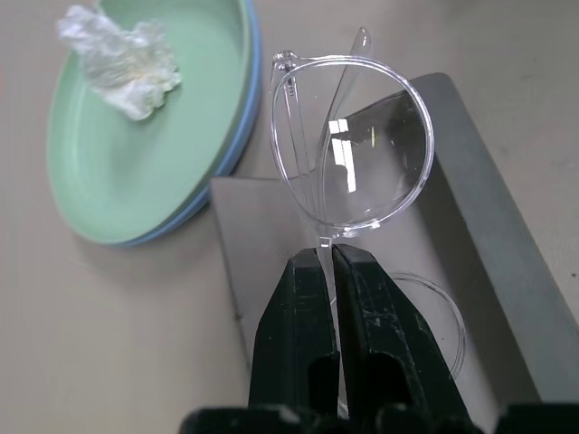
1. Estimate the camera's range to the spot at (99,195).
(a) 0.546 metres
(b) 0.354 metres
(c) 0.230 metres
(c) 0.230 metres
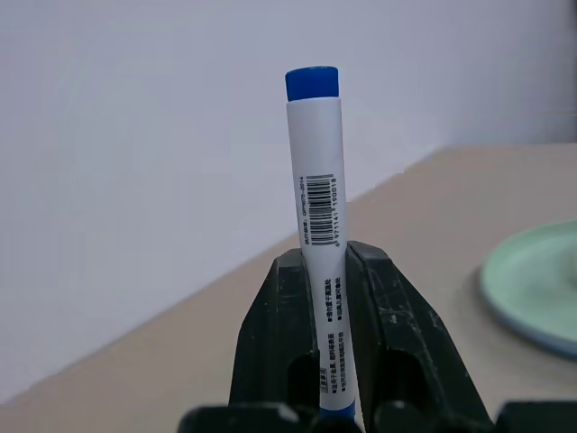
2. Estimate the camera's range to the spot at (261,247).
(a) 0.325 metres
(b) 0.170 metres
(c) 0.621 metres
(c) 0.621 metres
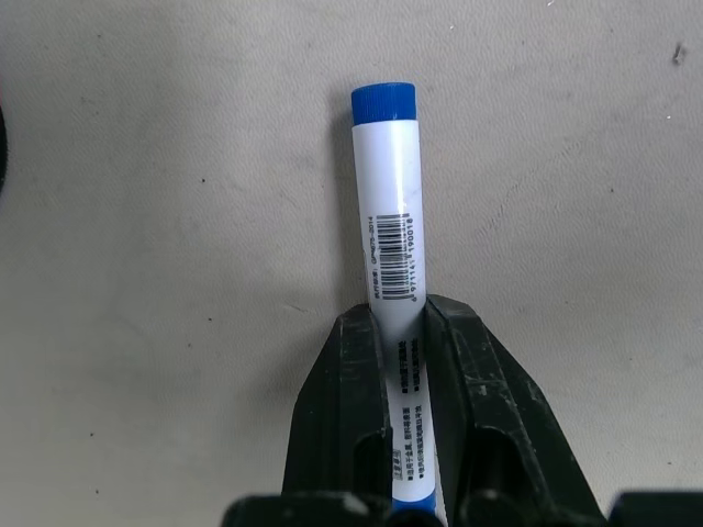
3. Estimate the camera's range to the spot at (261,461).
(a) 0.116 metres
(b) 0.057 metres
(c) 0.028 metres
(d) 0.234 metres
(a) 0.116 metres
